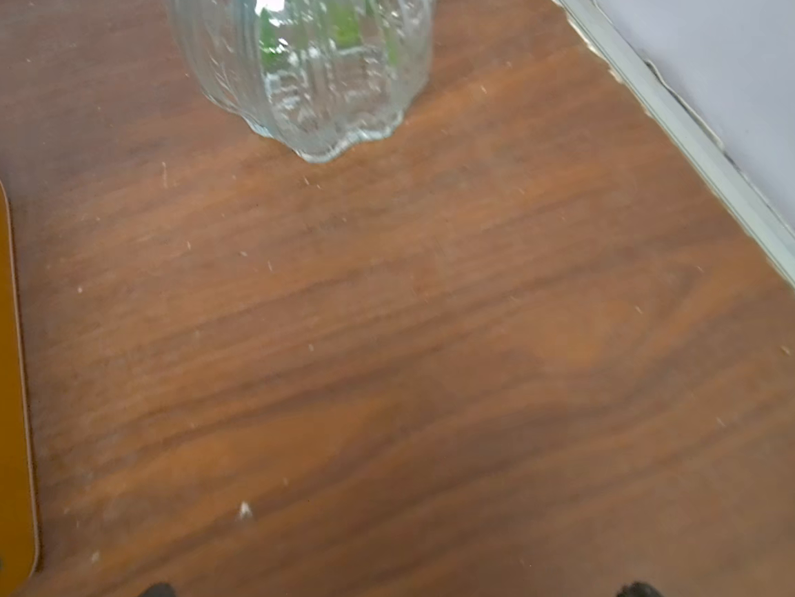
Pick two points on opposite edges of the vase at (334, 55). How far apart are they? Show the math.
Physical size ≈ 10.3 cm
Endpoints: (183, 55), (430, 55)
Size in the image = 430 − 183 = 247 px
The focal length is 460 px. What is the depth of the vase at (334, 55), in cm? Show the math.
Distance = focal length × physical size ÷ size in the image = 460 × 10.3 ÷ 247 = 19.2 cm
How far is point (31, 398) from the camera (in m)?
0.185
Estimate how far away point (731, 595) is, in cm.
14.9
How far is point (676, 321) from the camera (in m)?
0.185
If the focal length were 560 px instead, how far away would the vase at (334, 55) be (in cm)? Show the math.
Distance = focal length × physical size ÷ size in the image = 560 × 10.3 ÷ 247 = 23.4 cm
